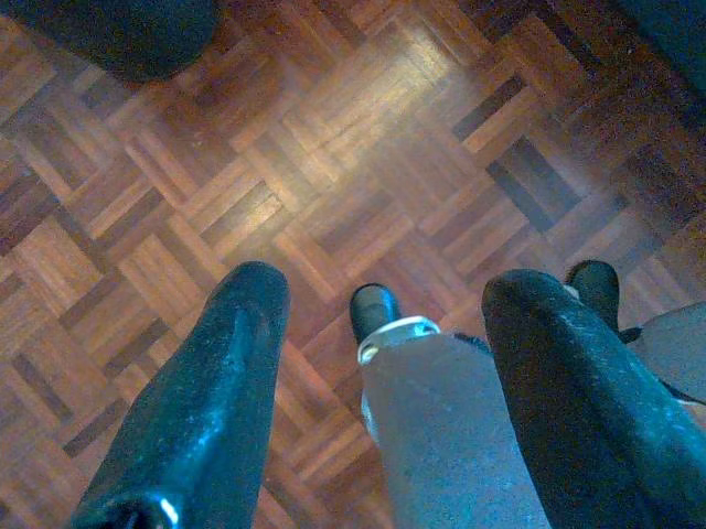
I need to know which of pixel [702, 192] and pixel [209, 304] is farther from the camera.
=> Pixel [702, 192]
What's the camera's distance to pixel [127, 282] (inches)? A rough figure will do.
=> 26 inches
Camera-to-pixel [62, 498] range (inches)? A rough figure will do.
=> 25 inches
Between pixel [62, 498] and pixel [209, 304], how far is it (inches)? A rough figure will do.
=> 30 inches
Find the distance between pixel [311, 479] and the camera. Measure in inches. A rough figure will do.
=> 25 inches
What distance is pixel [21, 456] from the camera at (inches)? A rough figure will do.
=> 26 inches
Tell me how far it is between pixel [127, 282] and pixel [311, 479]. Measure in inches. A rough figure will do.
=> 15 inches
